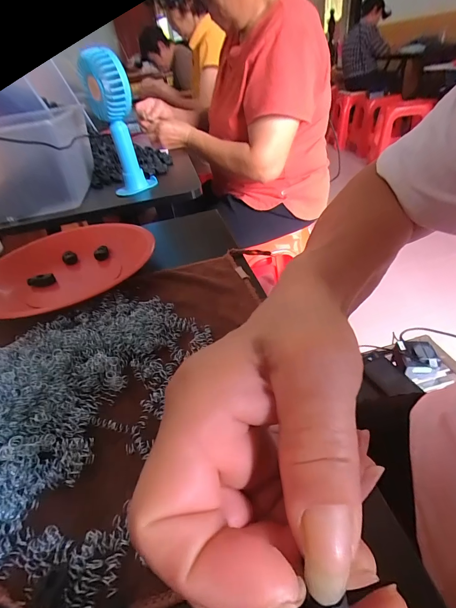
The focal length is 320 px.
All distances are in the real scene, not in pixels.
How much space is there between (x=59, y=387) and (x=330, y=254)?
20.3cm

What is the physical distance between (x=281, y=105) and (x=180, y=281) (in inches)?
25.41

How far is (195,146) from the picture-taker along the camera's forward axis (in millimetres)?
829

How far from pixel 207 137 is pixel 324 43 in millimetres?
327

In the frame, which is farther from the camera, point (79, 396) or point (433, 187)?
point (433, 187)

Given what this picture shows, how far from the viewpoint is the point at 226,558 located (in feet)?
0.259

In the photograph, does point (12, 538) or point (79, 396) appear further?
point (79, 396)

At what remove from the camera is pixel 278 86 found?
0.732 metres

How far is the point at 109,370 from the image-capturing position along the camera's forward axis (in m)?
0.235

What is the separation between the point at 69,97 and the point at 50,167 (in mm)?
561

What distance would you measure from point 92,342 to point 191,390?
0.581 ft

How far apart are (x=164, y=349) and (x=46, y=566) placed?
13.9cm

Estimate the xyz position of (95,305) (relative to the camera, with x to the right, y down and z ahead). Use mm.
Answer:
(-126, 1, 299)

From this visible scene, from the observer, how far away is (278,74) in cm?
71.6

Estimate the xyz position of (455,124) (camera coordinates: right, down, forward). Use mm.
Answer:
(158, -125, 220)

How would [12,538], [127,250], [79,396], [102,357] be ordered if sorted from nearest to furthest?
1. [12,538]
2. [79,396]
3. [102,357]
4. [127,250]

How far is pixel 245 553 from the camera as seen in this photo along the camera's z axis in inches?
3.15

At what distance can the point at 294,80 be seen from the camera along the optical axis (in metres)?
0.729

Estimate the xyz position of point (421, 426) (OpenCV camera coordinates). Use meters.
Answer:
(0.201, 0.128, 0.329)

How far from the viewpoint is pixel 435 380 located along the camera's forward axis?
69.1cm

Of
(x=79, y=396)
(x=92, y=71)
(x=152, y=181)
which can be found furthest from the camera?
(x=152, y=181)

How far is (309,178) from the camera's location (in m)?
0.883
